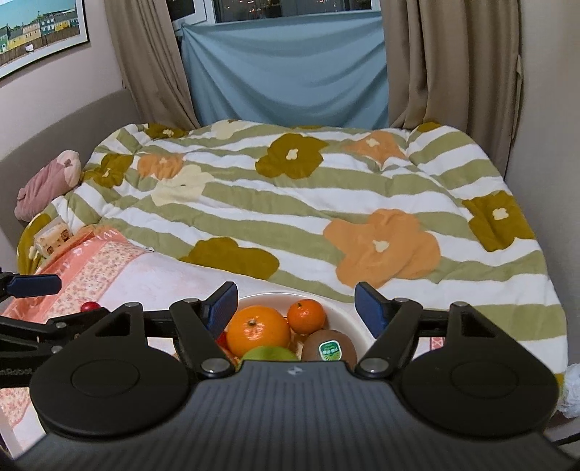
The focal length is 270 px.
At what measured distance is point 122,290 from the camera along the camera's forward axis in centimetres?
34.6

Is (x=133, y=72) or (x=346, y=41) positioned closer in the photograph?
(x=346, y=41)

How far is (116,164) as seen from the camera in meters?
1.022

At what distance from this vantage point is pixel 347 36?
107.2 cm

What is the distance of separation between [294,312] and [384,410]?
0.697 ft

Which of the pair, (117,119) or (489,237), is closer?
(489,237)

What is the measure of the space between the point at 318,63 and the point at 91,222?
4.192ft

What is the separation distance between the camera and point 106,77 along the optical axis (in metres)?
1.222

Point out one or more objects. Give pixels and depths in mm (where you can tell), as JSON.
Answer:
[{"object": "bowl", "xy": [344, 315], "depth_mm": 251}, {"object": "small red fruit", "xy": [90, 306]}, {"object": "pink plush", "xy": [50, 180]}]

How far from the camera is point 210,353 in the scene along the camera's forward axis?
63 millimetres

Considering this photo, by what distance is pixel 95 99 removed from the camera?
1183 mm

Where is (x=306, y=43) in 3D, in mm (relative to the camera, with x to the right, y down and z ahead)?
(65, -908, 1150)

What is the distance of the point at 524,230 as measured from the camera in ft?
1.648

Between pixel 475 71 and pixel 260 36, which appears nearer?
pixel 475 71

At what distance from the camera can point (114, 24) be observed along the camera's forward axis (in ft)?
3.449

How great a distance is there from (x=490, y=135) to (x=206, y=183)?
126.5 cm

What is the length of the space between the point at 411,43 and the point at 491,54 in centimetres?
39.8

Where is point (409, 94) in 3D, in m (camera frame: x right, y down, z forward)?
(0.460, -0.508, 0.912)
